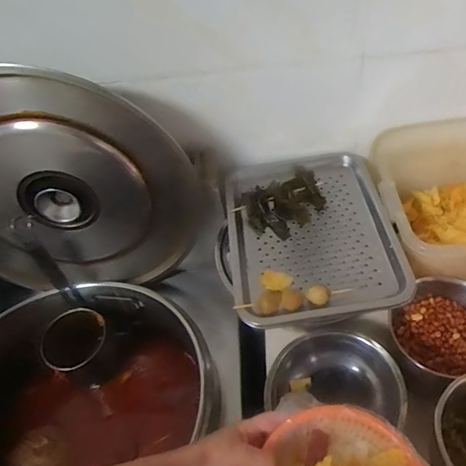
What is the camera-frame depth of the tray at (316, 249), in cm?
74.2
